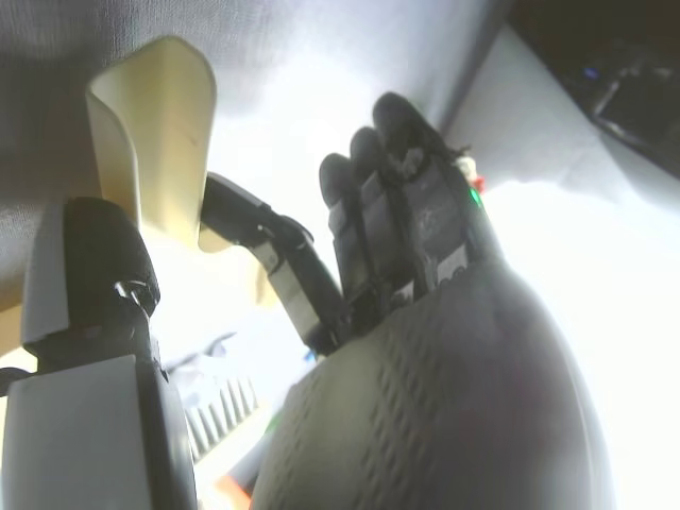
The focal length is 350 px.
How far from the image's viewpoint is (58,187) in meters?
0.110

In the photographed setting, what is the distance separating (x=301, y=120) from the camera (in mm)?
186

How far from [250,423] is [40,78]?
11.75 inches

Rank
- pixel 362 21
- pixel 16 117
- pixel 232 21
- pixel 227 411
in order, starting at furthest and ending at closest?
pixel 227 411, pixel 362 21, pixel 232 21, pixel 16 117

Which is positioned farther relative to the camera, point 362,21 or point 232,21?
point 362,21

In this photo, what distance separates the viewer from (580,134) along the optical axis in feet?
0.986

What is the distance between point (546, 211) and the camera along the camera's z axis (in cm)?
34.9

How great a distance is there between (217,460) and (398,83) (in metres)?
0.326

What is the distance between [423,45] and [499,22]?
13.3cm

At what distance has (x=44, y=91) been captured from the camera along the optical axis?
0.303ft

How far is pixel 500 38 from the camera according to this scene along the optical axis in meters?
0.324

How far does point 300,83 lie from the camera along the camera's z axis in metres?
0.168

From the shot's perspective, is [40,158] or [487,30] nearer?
[40,158]

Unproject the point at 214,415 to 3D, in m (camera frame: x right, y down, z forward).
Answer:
(-0.121, 0.117, 0.282)

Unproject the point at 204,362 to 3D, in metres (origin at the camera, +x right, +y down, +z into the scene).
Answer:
(-0.108, 0.062, 0.237)

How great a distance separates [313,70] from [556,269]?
12.93 inches

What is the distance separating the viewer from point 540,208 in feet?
1.153

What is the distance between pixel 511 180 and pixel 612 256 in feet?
0.395

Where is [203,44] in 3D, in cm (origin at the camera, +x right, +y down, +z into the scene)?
(-5.5, -7.8, 11.9)

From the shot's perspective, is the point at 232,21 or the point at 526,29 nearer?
the point at 232,21

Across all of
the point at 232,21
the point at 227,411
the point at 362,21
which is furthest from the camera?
the point at 227,411

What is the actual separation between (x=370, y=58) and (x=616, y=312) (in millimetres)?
353

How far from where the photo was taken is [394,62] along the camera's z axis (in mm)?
221
